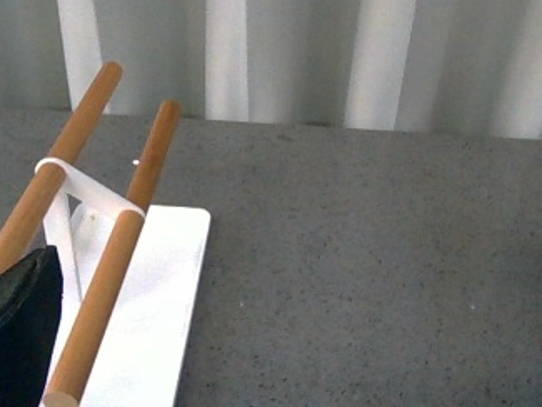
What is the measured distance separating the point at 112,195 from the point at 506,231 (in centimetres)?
34.6

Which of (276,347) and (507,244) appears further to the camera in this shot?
(507,244)

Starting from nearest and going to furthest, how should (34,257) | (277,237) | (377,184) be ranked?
1. (34,257)
2. (277,237)
3. (377,184)

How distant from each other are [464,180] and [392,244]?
0.126 meters

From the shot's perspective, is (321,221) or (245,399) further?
(321,221)

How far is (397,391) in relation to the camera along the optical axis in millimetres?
428

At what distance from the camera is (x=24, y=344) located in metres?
0.089

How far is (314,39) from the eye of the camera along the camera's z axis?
25.34 inches

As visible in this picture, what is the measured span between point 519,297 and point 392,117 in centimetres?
23.9

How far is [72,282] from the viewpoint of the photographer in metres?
0.413

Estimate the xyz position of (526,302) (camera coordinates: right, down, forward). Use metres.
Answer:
(0.186, 0.071, 0.495)

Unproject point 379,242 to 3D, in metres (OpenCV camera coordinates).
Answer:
(0.087, 0.030, 0.541)

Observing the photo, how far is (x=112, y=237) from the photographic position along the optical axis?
1.166 feet

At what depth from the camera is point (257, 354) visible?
444 millimetres

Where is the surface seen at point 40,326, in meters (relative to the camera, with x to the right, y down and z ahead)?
(-0.032, 0.017, 0.094)

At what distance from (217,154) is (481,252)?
25.4 cm

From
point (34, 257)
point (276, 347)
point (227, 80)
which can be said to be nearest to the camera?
point (34, 257)

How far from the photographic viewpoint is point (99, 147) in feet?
2.083

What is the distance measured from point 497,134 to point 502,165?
0.239 ft

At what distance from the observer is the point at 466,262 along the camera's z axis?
1.727ft

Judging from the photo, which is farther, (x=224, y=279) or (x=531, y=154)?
(x=531, y=154)

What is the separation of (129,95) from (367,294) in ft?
1.082

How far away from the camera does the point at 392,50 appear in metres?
0.621
